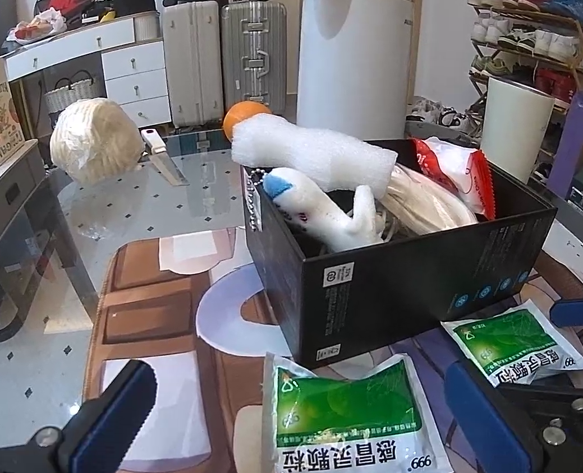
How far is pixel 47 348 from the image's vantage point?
0.173 meters

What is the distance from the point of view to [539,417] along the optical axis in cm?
9.9

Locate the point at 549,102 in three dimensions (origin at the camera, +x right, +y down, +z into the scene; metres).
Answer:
(0.278, -0.153, 0.278)

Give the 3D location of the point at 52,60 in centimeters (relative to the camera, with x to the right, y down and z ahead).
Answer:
(-127.0, -96.3, 133.3)

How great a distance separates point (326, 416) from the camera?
0.136m

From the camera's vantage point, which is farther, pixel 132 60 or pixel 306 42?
pixel 132 60

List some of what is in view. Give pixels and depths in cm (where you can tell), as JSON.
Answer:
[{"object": "black box", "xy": [416, 276], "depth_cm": 15.2}, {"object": "small white plush toy", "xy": [331, 214], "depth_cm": 16.3}, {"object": "green-and-white packet", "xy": [348, 427], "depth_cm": 13.3}, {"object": "white foam roll", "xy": [308, 151], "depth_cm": 17.8}, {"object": "glass counter", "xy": [23, 383]}, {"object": "red-and-white bag", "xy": [457, 170], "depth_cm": 20.5}]

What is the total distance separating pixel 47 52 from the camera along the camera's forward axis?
4.249 ft

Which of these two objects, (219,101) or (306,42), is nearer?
(306,42)

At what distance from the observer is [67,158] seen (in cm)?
32.7

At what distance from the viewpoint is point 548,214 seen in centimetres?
17.0

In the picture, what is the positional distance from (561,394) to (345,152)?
15.7 cm

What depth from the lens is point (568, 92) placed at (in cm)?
101.9

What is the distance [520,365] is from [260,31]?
6.058ft

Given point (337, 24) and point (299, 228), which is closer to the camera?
point (299, 228)

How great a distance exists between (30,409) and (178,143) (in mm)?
398

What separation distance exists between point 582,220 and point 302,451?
0.421 meters

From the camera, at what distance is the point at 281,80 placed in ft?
5.815
